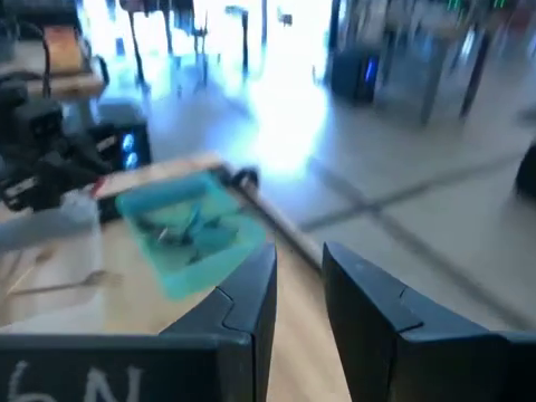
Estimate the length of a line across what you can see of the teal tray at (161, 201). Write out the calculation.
True size ≈ 19.0 cm
Opposite edges: (143, 254), (236, 200)
Size in pixels = √((236 - 143)² + (254 - 200)²) = 108 px
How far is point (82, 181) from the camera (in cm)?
48.5
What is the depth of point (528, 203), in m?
2.250
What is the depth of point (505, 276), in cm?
175.5
